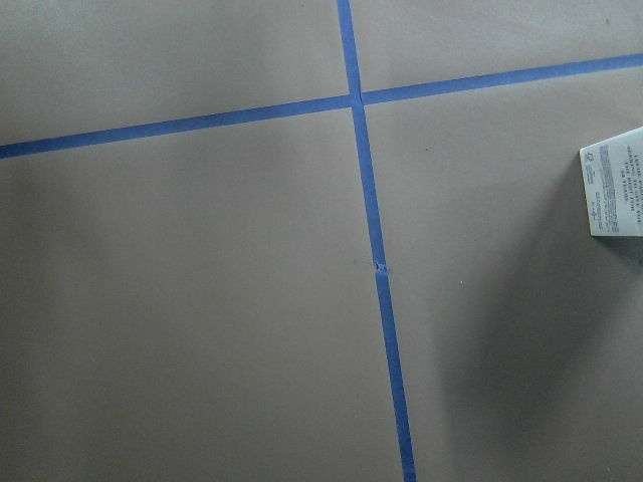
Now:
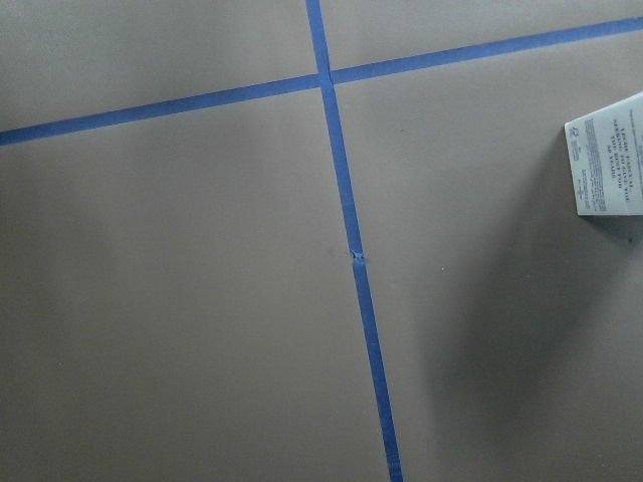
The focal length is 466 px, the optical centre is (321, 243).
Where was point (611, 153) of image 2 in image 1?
[624, 177]
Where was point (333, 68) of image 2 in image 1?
[363, 90]
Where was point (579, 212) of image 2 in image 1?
[592, 232]
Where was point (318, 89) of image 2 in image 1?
[349, 109]
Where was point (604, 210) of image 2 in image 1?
[616, 231]
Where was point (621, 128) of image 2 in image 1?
[634, 154]
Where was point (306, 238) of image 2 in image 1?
[333, 248]
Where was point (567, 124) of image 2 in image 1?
[582, 149]
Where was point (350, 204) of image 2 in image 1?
[375, 217]
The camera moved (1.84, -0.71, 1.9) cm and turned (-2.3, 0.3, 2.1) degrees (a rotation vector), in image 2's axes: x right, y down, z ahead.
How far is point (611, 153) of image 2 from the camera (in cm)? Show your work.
Same point in image 1: (624, 177)
Lens distortion: small
With the camera's turn undone = (624, 177) rotated by (2.3, -0.3, -2.1) degrees = (620, 147)
Shift in x = 620 - 611 = 9 px, too small to triangulate
Depth ≈ 30.1 cm
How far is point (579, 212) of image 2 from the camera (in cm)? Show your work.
Same point in image 1: (592, 232)
Lens distortion: small
With the camera's turn undone = (592, 232) rotated by (2.3, -0.3, -2.1) degrees = (588, 203)
Shift in x = 588 - 579 = 9 px, too small to triangulate
Depth ≈ 35.0 cm
